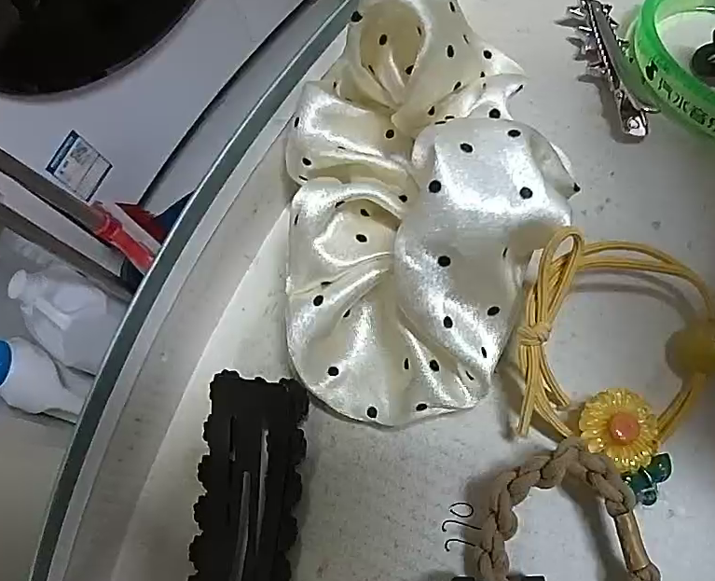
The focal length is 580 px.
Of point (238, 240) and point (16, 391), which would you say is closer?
point (238, 240)

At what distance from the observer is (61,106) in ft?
2.311

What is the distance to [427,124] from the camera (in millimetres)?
128

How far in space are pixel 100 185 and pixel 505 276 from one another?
2.801 feet

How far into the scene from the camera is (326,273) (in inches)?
4.89

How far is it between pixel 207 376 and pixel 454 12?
0.109 metres

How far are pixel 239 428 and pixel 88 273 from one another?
0.626m

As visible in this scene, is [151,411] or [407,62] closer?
[407,62]

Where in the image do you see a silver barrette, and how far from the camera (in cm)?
[612, 62], 15.1 cm

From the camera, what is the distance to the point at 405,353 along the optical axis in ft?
0.400

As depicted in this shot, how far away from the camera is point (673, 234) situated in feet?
0.435

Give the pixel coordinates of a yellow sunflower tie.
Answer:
(617,426)

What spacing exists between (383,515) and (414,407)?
2.7 centimetres

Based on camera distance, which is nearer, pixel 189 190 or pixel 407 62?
pixel 407 62

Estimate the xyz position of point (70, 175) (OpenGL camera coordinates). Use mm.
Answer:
(-428, 192, -771)

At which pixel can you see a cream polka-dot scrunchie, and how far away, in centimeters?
(403, 212), 11.9 centimeters

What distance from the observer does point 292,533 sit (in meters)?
0.128

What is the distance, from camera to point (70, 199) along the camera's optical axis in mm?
602

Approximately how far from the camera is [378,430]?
0.133 metres

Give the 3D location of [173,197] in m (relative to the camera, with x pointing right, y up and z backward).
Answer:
(-0.312, 0.169, -0.937)

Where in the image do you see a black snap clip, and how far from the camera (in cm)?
(244, 538), 12.8 cm
